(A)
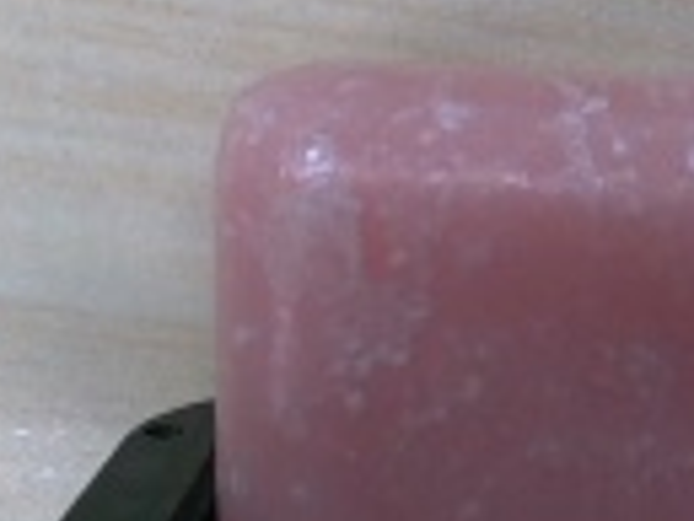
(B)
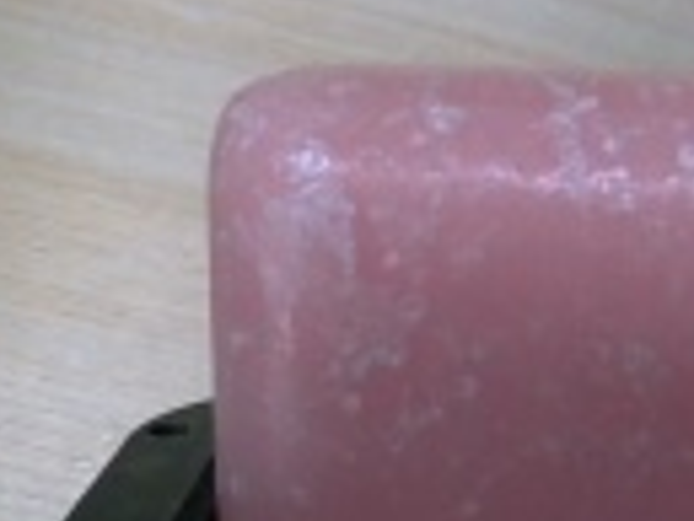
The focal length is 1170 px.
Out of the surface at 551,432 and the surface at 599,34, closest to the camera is the surface at 551,432.
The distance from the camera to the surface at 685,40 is 14.6 centimetres.
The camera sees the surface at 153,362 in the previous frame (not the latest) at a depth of 10.7 centimetres.
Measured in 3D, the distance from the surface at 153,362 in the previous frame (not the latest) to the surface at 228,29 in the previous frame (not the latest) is 3.0 centimetres.
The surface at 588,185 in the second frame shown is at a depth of 7.0 centimetres.
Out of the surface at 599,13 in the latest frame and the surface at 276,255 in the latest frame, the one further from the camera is the surface at 599,13 in the latest frame.
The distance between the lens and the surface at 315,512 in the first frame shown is 7.5 centimetres.
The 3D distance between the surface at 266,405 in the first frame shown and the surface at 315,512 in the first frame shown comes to 0.8 centimetres.
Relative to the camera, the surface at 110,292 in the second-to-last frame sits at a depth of 10.6 centimetres.
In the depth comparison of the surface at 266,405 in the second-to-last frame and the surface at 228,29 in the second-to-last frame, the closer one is the surface at 266,405 in the second-to-last frame.
